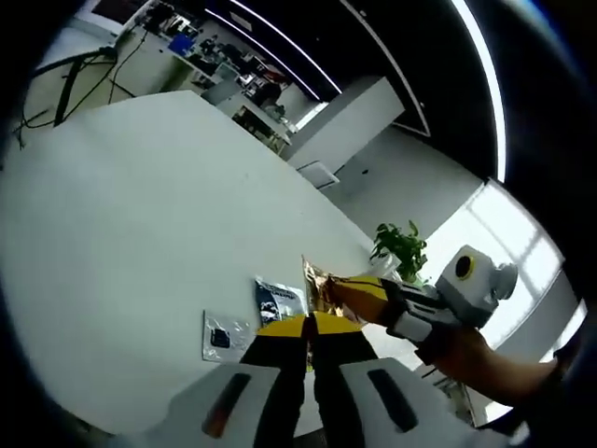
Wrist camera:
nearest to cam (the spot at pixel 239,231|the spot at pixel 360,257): the spot at pixel 239,231
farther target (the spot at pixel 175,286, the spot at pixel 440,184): the spot at pixel 440,184
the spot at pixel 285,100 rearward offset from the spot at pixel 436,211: 219 centimetres
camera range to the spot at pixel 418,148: 288 centimetres
